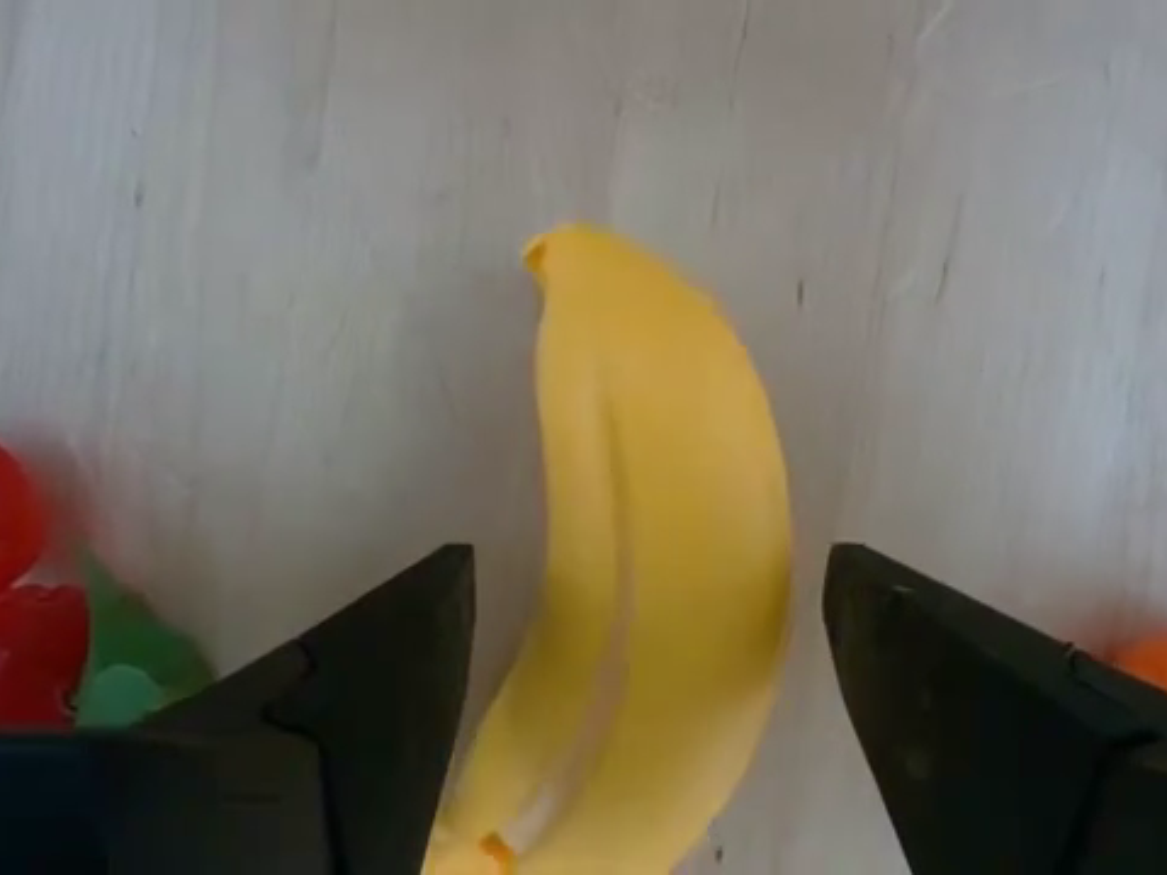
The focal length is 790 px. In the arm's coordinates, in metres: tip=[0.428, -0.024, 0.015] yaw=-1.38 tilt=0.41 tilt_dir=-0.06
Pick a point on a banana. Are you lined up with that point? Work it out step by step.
Banana: at (618, 730)
Going straight down, the gripper lands at: (632, 582)
Offset right in the image ≈ -0.004 m
Offset up in the image ≈ -0.016 m
Image right, in the arm's axes = (cos(yaw), sin(yaw)) = (cos(-1.38), sin(-1.38)) = (0.190, -0.982)
Image up, in the arm's axes = (-sin(yaw), cos(yaw)) = (0.982, 0.190)
Move = offset right × image right + offset up × image up = -0.004 × (0.190, -0.982) + (-0.016) × (0.982, 0.190) = (-0.016, 0.001) m
Goal = tip + move = (0.428, -0.024) + (-0.016, 0.001) = (0.412, -0.023) m
Length of the move = √((-0.016)² + 0.001²) = 0.016 m
Lined up (within 0.02 m)? 0.016 < 0.02, so yes
